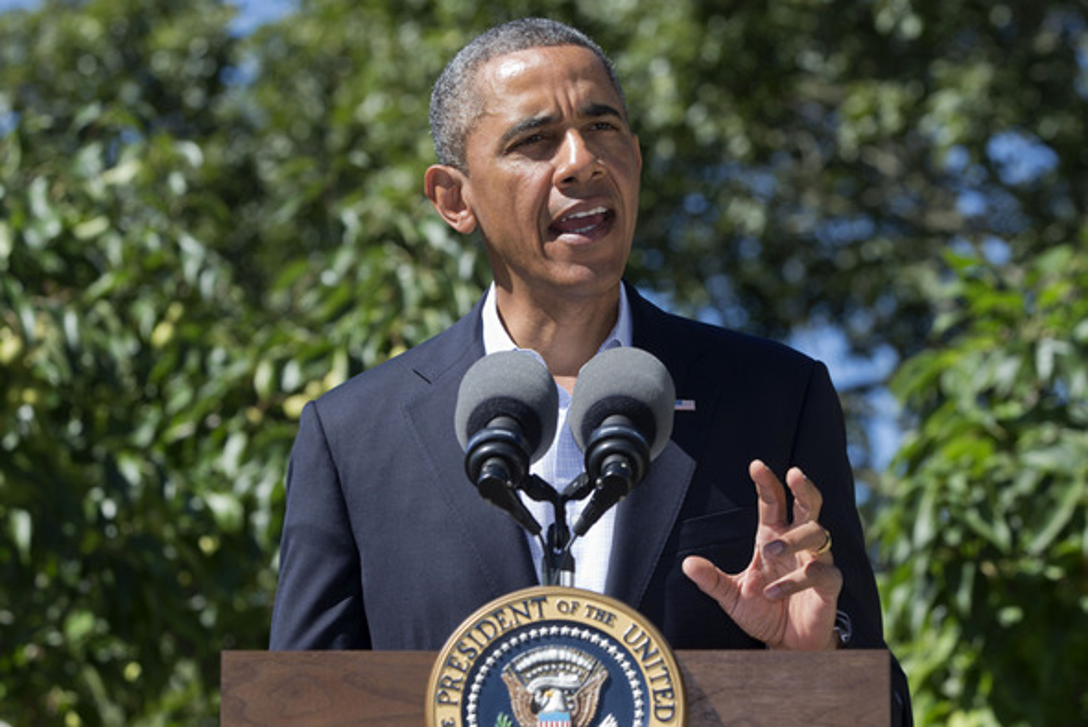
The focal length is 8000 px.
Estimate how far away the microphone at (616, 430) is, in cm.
608.4
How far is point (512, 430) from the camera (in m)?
6.092
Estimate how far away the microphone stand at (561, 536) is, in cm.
608.9
